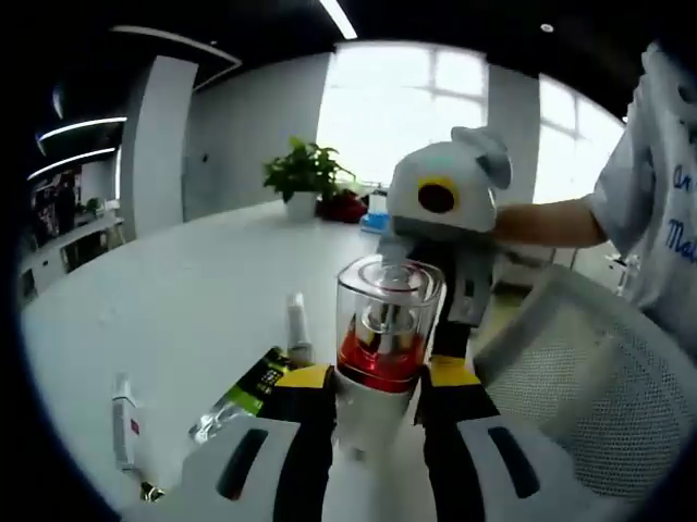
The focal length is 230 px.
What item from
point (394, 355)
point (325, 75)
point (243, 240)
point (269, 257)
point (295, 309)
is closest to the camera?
point (394, 355)

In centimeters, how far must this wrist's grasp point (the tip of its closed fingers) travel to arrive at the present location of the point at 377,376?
3.9

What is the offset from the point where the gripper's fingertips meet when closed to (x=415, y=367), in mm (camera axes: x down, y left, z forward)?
(-8, -22, -33)

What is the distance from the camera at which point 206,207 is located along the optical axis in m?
2.357

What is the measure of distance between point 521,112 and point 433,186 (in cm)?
266.9

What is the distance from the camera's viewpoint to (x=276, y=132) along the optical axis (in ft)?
6.629

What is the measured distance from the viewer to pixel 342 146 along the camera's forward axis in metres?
2.055

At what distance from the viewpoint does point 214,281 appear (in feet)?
1.269

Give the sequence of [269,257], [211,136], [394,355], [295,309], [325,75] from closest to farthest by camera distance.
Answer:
[394,355]
[295,309]
[269,257]
[325,75]
[211,136]

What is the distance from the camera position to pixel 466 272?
0.148 metres

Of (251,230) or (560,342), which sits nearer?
(560,342)

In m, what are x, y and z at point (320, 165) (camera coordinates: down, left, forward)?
(-0.430, 0.208, 0.883)

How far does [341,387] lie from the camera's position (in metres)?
0.096

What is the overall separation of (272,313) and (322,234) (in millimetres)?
480

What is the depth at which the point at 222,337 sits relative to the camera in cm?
25.4

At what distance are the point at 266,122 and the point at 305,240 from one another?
7.264 feet

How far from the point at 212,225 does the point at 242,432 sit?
1015 mm

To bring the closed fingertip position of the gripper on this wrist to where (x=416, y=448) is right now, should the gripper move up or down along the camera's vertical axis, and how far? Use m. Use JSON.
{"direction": "down", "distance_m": 0.107}

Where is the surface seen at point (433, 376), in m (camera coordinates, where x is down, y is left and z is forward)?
(0.047, -0.028, 0.091)

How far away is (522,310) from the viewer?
23.5 centimetres

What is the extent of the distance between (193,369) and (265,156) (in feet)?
8.310

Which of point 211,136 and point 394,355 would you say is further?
point 211,136

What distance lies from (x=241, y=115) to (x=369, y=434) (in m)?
3.033

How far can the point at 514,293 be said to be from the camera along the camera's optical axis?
210.2cm

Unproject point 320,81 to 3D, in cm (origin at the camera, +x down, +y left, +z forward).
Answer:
(-197.8, 52.5, 179.7)

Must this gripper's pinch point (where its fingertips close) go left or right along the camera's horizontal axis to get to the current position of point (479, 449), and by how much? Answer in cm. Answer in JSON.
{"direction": "right", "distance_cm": 3.3}

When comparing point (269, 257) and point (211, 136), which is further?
point (211, 136)
